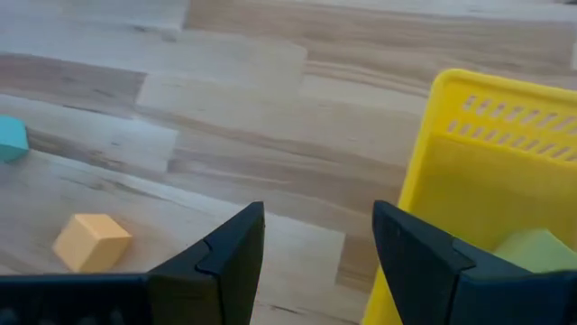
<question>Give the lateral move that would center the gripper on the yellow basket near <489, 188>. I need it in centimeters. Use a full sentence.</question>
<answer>The arm's lateral step to align the jaws with the yellow basket near <489, 188> is 10.9 cm to the right.</answer>
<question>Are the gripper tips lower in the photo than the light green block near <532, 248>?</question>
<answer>No.</answer>
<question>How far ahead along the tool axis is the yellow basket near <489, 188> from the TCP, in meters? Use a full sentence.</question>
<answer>Looking down the gripper's axis, the fingertips are behind the yellow basket near <489, 188> by 0.066 m.</answer>
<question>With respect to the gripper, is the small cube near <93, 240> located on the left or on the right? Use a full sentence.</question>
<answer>Relative to the gripper, the small cube near <93, 240> is on the left.</answer>
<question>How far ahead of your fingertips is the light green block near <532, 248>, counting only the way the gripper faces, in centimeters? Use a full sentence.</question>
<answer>Ignoring sideways offset, the light green block near <532, 248> is ahead of the fingertips along the tool axis by 2.4 cm.</answer>
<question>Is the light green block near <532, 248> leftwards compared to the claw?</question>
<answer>no</answer>
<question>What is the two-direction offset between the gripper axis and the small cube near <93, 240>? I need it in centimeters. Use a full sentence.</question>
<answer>Aligning the claw with the small cube near <93, 240> in the gripper frame takes 14.8 cm to the left and 6.3 cm down.</answer>
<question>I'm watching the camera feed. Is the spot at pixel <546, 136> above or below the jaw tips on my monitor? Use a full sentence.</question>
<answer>The spot at pixel <546, 136> appears above the jaw tips in the photo.</answer>
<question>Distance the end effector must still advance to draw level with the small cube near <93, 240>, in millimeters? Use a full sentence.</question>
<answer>Along where the gripper points, the separation between its tips and the small cube near <93, 240> is 71 mm.</answer>
